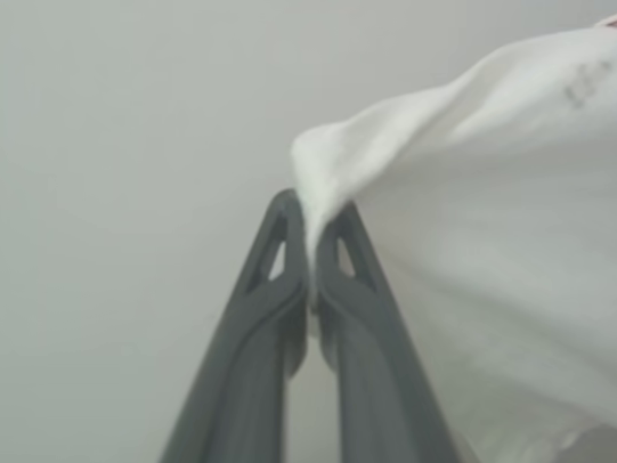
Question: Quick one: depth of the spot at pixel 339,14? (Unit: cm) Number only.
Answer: 53.7

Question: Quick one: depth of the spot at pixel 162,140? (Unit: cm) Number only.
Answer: 54.6

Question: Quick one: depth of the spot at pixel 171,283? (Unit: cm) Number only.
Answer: 59.8

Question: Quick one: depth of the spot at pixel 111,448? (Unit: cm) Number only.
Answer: 65.0

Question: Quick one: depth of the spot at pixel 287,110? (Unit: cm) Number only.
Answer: 56.1

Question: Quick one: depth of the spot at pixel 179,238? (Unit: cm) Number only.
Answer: 58.4

